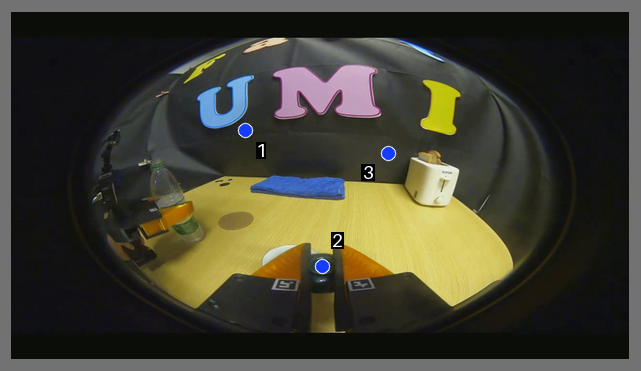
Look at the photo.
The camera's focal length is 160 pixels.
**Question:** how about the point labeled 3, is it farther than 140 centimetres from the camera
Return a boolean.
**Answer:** False

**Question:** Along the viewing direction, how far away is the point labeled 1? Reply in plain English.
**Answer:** It's roughly 58.1 centimetres from the lens.

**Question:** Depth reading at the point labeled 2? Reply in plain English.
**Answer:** That's 10.5 centimetres.

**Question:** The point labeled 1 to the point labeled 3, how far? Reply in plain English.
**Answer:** Best guess: 61.3 centimetres.

